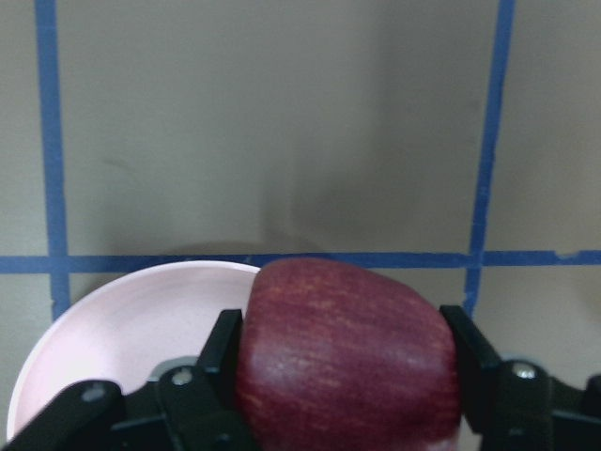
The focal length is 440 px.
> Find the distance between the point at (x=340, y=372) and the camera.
12.4 centimetres.
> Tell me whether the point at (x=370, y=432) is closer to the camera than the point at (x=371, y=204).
Yes.
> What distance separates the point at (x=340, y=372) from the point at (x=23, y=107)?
20.8 centimetres.
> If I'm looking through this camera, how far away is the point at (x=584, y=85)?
25.8 centimetres.
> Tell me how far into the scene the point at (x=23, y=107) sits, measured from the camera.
22.1 centimetres.
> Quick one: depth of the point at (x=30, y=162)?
22.7 centimetres.
